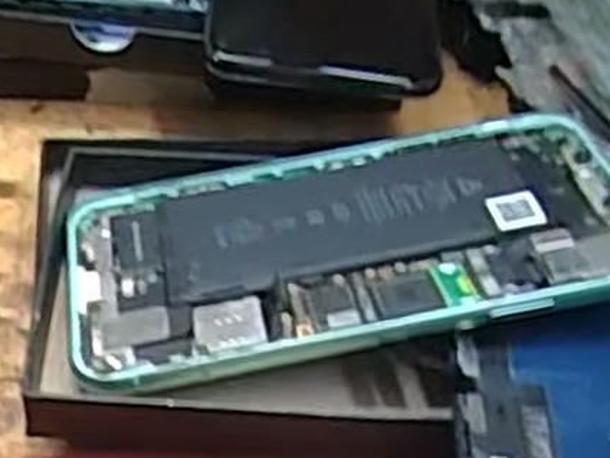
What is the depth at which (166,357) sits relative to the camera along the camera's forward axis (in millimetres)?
247

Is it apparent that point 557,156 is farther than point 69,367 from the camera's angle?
Yes

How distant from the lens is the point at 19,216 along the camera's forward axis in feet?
1.050

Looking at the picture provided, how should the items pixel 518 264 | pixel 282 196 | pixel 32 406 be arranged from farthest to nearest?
pixel 282 196 > pixel 518 264 > pixel 32 406

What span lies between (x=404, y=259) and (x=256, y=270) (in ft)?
0.124

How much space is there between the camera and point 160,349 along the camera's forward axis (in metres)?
0.250

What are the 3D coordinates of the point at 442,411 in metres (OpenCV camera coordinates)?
(0.031, 0.042, 0.240)

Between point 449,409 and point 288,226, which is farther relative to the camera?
point 288,226

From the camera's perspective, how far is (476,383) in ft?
0.799

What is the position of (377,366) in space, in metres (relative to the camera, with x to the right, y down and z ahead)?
(0.017, 0.032, 0.246)

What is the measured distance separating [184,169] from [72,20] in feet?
0.259

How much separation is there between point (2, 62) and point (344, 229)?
5.79 inches

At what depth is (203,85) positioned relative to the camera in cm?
36.2

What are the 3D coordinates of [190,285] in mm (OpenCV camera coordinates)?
(-29, 15, 266)

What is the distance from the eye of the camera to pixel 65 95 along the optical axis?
364 mm

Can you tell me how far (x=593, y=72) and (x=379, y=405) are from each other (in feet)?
0.425

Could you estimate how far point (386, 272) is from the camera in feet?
0.863

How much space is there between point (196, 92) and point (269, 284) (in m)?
0.123

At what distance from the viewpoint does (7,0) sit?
0.344 m

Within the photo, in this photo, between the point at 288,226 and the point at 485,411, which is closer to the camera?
the point at 485,411

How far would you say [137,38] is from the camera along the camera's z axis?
0.339 metres

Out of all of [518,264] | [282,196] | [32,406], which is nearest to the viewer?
[32,406]
